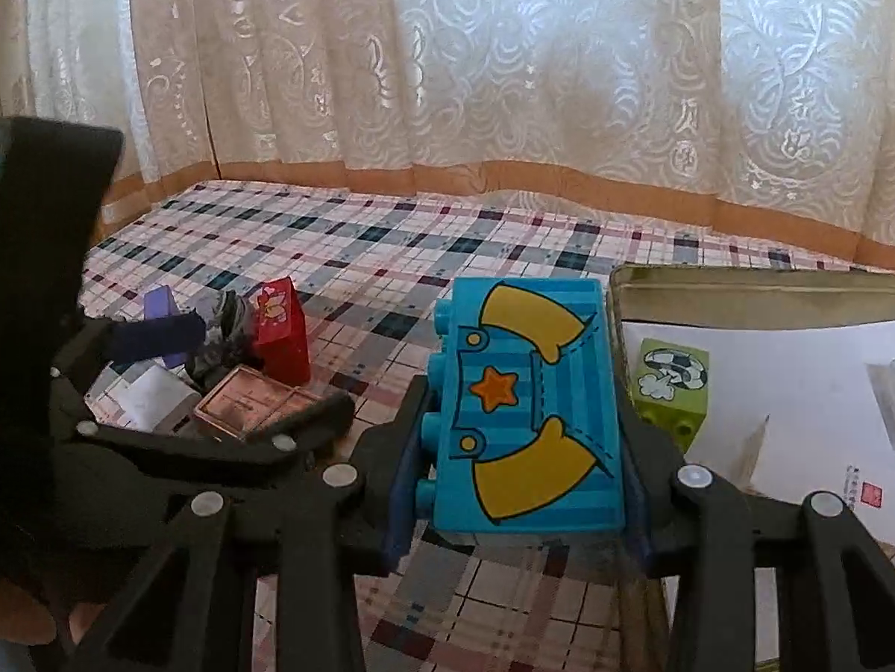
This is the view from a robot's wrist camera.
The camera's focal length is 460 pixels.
Lowering the maximum range of a depth filter until one of the white booklet or the blue toy block near (527, 405) is dropped, which goes first?
A: the white booklet
B: the blue toy block
A
Would pushing the green block near (673, 387) to the left, as seen from the camera, move it toward the blue toy block near (527, 405)?
A: yes
B: no
A
From the camera's view, which of the two is not the rightmost: the white booklet or the green block near (673, 387)?
A: the white booklet
B: the green block
B
If I tell someone to run a cable straight from the camera to one object, which needs less cable, the blue toy block near (527, 405) or the green block near (673, 387)?
A: the blue toy block
B: the green block
A
Which side border of the image, right or left, has more space between it and the white booklet?
A: right
B: left
B
